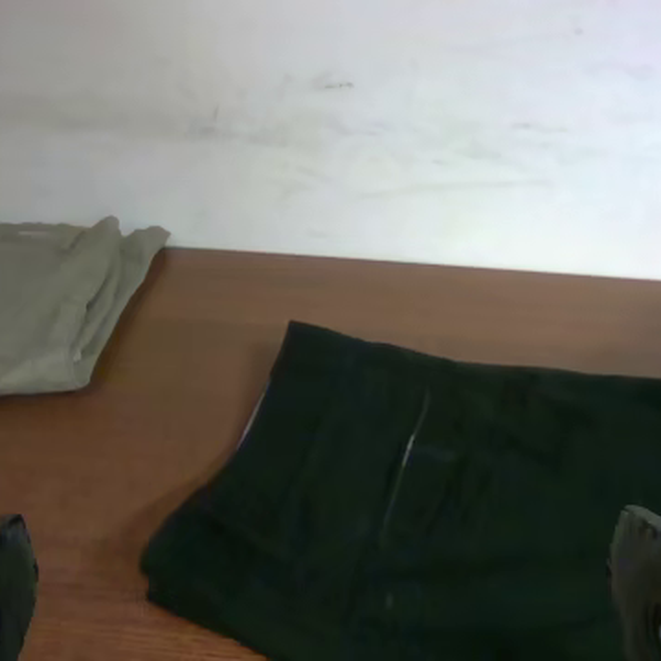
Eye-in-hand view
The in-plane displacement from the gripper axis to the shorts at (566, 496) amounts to 14.0 centimetres to the right and 16.5 centimetres down.
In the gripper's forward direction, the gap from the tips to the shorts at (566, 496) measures 19.7 centimetres.
